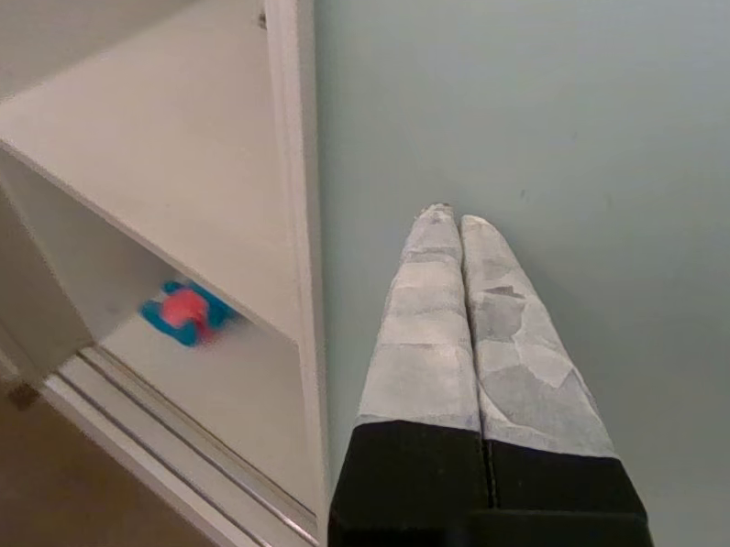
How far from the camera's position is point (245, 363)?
3.226ft

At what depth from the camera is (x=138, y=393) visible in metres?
0.94

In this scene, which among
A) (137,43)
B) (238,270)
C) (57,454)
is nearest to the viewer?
(238,270)

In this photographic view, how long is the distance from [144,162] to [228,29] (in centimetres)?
29.3

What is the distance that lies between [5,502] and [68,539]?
120mm

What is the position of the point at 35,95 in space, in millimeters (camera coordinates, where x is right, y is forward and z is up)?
(-361, 663, 196)

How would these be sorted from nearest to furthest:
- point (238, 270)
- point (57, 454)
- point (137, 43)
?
point (238, 270) → point (137, 43) → point (57, 454)

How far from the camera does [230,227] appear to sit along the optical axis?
57.2 cm

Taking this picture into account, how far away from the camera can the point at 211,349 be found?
97.8 cm

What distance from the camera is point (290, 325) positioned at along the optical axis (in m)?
0.49

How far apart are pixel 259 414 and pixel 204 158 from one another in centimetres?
44.8

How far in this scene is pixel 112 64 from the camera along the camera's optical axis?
0.71 meters

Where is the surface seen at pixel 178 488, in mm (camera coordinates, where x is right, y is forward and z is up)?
(-262, 858, -304)

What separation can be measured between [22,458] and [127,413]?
188 mm

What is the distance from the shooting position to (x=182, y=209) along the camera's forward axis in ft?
1.92

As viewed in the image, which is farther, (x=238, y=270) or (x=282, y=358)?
(x=282, y=358)

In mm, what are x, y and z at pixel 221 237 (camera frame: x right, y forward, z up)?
(-134, 562, 34)

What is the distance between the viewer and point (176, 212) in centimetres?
58.2

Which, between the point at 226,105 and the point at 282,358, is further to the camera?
the point at 282,358

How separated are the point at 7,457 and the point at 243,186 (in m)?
0.66

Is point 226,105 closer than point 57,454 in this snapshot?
Yes

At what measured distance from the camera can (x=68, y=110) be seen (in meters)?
0.68

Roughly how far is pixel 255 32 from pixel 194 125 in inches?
8.70
